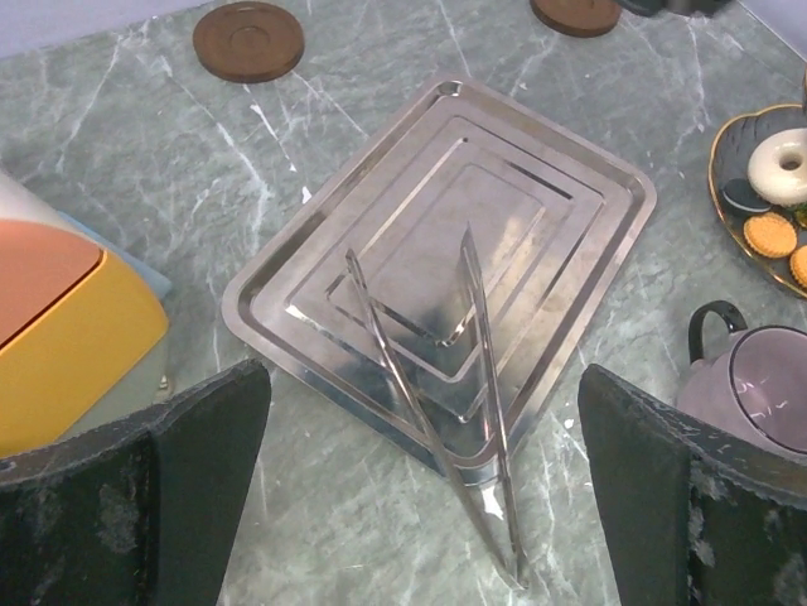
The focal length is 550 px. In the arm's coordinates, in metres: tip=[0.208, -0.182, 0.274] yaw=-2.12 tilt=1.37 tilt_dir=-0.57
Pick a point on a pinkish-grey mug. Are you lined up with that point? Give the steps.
Pinkish-grey mug: at (771, 392)
Going straight down, the gripper lands at: (394, 503)
Gap right in the image ≈ 0.281 m
Gap up in the image ≈ 0.083 m
Image right, in the arm's axes = (cos(yaw), sin(yaw)) = (cos(-2.12), sin(-2.12)) = (-0.522, -0.853)
Image up, in the arm's axes = (-sin(yaw), cos(yaw)) = (0.853, -0.522)
Move = gap right * image right + gap up * image up = 0.281 * (-0.522, -0.853) + 0.083 * (0.853, -0.522) = (-0.076, -0.283) m
Target = tip + move = (0.208, -0.182) + (-0.076, -0.283) = (0.132, -0.465) m
Distance to move = sqrt((-0.076)^2 + (-0.283)^2) = 0.293 m
Lined up (within 0.02 m)? 0.293 >= 0.02, so no
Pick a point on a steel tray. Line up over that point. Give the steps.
Steel tray: at (470, 163)
Going straight down, the gripper lands at: (394, 503)
Gap right in the image ≈ 0.056 m
Gap up in the image ≈ 0.311 m
Image right, in the arm's axes = (cos(yaw), sin(yaw)) = (cos(-2.12), sin(-2.12)) = (-0.522, -0.853)
Image up, in the arm's axes = (-sin(yaw), cos(yaw)) = (0.853, -0.522)
Move = gap right * image right + gap up * image up = 0.056 * (-0.522, -0.853) + 0.311 * (0.853, -0.522) = (0.236, -0.210) m
Target = tip + move = (0.208, -0.182) + (0.236, -0.210) = (0.444, -0.392) m
Distance to move = sqrt(0.236^2 + (-0.210)^2) = 0.316 m
Lined up before moving (within 0.02 m)? 0.316 >= 0.02, so no
